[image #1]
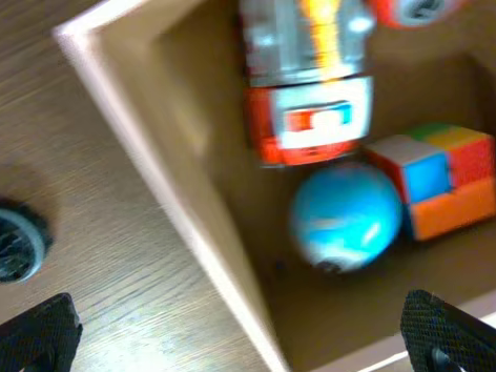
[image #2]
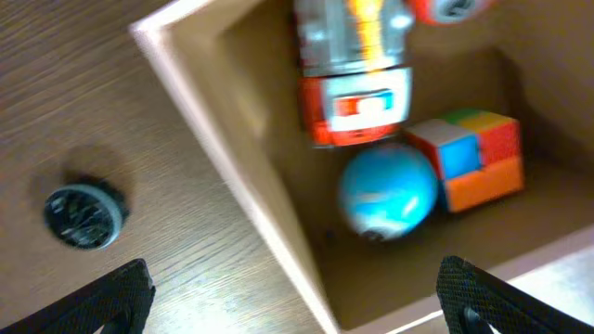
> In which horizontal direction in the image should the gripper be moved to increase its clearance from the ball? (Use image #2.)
left
